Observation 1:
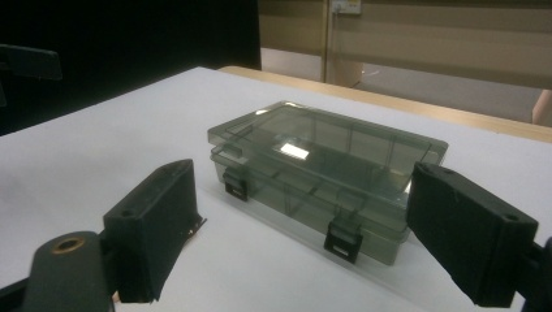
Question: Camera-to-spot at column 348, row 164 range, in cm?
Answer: 32.6cm

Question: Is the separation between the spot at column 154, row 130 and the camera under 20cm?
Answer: no

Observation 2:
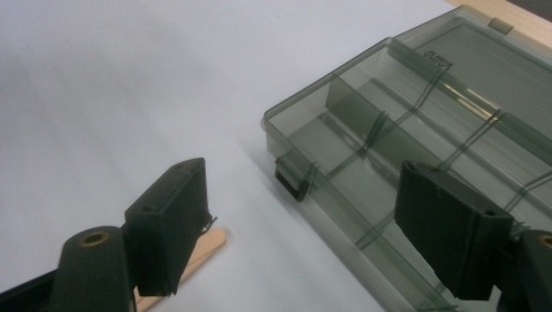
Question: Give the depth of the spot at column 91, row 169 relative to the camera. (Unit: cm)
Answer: 20.8cm

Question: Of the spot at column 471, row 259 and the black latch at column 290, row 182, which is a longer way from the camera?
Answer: the black latch at column 290, row 182

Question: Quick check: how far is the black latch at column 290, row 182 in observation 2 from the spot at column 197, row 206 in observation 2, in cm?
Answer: 9.8cm

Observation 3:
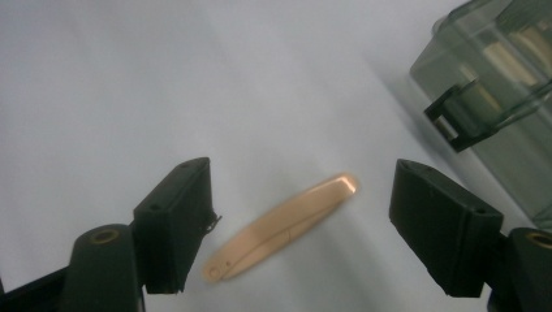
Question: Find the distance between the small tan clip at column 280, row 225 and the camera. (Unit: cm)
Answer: 12.9cm

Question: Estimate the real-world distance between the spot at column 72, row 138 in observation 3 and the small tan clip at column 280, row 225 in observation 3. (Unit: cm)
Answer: 11.8cm

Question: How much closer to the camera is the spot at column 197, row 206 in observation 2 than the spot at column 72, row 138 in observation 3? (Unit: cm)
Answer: 6.1cm

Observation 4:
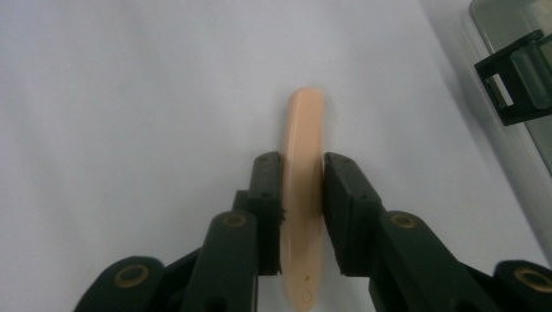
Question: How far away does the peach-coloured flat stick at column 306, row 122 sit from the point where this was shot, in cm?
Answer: 9.3cm

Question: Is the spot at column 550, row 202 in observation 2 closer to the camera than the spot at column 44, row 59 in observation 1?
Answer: yes

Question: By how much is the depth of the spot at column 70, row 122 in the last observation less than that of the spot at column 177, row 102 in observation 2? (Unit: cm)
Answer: 12.5cm

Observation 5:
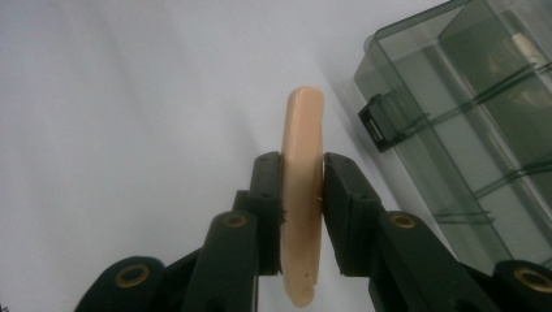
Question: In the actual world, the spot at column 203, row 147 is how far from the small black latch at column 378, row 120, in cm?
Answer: 9.8cm

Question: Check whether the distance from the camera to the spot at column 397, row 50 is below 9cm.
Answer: no

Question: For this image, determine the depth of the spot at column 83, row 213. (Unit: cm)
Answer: 15.6cm

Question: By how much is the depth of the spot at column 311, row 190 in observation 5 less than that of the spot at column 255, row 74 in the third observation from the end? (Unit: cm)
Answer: 7.0cm

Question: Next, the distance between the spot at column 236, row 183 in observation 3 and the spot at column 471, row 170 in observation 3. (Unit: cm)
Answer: 11.9cm

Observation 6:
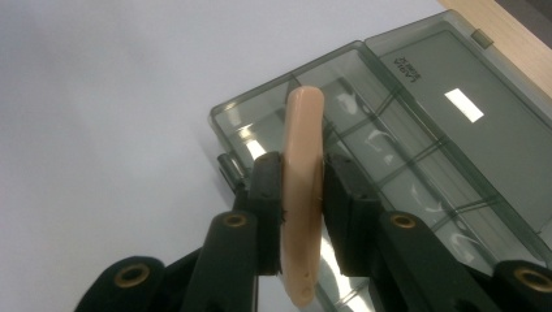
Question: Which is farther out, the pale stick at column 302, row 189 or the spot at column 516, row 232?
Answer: the spot at column 516, row 232

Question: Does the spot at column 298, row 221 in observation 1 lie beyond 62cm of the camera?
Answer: no

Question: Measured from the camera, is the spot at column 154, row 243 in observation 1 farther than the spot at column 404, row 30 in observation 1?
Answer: no

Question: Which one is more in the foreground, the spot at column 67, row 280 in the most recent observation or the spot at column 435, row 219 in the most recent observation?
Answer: the spot at column 67, row 280 in the most recent observation

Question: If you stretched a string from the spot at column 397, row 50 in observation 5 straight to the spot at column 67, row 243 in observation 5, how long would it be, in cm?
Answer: 21.7cm

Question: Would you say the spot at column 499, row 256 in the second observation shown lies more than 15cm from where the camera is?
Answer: no

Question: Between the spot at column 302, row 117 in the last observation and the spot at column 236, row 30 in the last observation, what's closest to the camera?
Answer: the spot at column 302, row 117 in the last observation

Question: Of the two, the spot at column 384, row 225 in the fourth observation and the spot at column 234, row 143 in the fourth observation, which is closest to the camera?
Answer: the spot at column 384, row 225 in the fourth observation

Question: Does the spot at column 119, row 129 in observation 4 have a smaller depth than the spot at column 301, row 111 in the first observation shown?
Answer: yes

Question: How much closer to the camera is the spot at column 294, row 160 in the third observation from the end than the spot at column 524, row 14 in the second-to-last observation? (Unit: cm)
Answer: 9.5cm

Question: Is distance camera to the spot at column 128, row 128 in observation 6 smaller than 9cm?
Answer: no

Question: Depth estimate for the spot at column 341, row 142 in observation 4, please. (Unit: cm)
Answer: 11.5cm

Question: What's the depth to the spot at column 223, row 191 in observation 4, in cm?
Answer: 11.4cm

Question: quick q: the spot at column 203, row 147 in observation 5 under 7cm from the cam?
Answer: no

